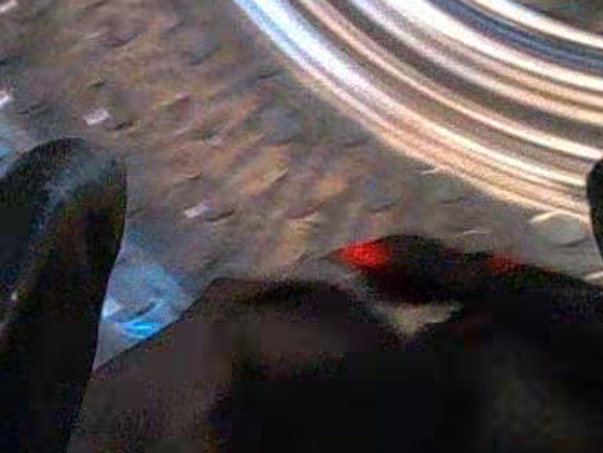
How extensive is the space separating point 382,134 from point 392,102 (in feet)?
0.07

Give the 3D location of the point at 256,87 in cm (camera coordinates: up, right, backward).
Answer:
(8.2, -2.7, -42.9)

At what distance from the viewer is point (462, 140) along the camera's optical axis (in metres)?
0.44

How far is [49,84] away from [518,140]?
0.27 metres

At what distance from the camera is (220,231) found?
0.38 m

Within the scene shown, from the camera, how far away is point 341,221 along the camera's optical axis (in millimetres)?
407

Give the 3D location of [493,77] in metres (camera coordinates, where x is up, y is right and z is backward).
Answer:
(0.088, 0.112, -0.429)

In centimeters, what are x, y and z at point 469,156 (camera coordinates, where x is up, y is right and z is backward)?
(4.2, 9.9, -43.7)

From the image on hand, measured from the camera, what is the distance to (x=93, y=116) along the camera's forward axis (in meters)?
0.37

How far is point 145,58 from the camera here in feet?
1.31

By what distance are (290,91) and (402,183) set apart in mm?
86

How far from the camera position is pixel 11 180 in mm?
81

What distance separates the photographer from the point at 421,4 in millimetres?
437

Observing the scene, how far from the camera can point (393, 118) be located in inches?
17.45

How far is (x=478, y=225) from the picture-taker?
1.340ft

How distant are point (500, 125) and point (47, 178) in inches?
15.29

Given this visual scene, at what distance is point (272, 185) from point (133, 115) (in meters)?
0.08

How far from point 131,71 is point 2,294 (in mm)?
350
